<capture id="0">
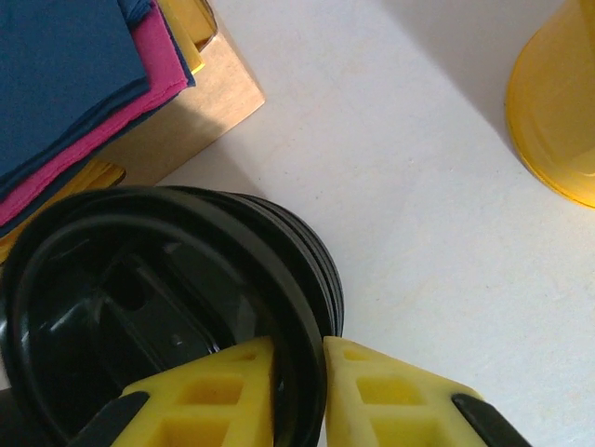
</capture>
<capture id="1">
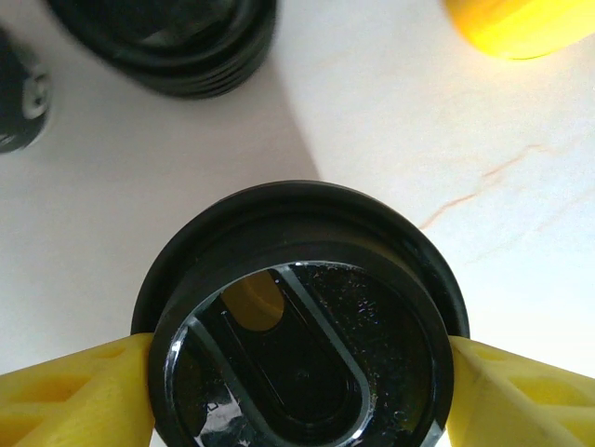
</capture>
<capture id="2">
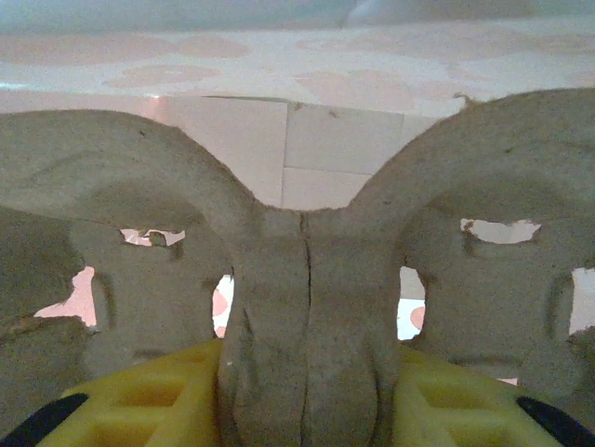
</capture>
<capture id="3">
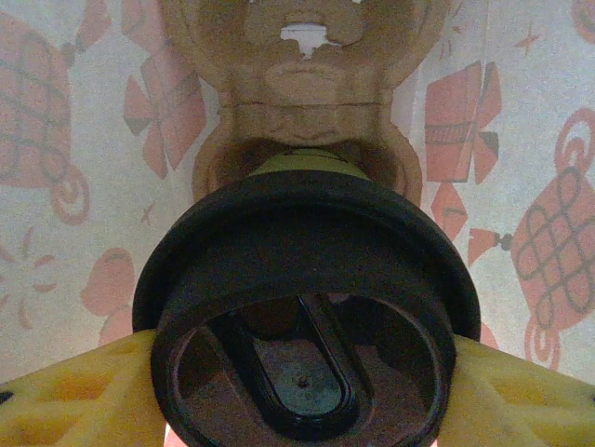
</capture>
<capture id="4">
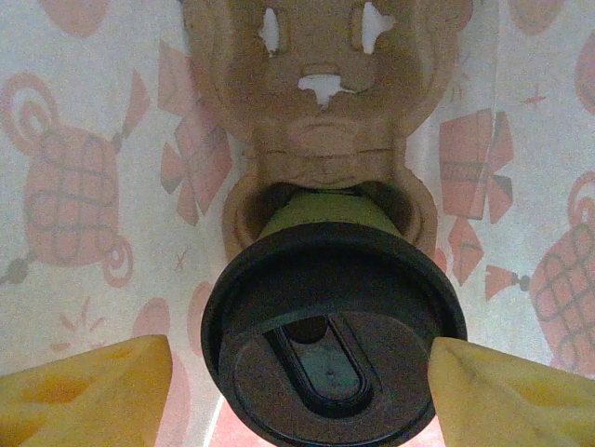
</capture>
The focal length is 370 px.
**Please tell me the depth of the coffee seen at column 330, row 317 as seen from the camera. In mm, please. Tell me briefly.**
87 millimetres.

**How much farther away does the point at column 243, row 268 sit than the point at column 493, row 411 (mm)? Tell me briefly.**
31 millimetres behind.

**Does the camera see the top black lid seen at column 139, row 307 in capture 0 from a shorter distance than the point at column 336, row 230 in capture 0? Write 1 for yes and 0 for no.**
1

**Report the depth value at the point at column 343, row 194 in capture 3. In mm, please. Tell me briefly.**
Close to 75 millimetres.

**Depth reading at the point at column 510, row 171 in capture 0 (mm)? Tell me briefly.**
151 millimetres from the camera.

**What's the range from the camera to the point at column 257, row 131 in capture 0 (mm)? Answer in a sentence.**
I'd say 173 millimetres.

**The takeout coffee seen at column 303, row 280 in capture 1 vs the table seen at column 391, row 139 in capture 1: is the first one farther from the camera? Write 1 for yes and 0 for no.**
0

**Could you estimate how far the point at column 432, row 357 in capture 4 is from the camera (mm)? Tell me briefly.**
Estimated at 92 millimetres.

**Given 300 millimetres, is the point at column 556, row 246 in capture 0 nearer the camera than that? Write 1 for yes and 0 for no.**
1

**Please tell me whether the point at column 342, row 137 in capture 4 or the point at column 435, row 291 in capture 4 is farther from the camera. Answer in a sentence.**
The point at column 342, row 137 in capture 4, it's more distant.

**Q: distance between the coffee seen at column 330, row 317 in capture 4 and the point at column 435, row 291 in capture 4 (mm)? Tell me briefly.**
Close to 32 millimetres.

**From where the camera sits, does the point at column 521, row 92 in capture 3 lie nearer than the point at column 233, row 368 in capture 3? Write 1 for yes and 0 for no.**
0

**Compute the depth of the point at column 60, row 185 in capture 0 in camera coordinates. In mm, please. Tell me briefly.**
Somewhere near 122 millimetres.

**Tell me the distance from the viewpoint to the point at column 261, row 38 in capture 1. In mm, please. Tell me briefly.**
Estimated at 152 millimetres.

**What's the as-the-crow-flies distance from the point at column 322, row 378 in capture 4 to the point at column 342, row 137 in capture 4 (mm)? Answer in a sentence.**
That's roughly 84 millimetres.

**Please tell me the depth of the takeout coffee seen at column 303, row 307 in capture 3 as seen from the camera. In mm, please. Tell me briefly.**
Looks like 75 millimetres.

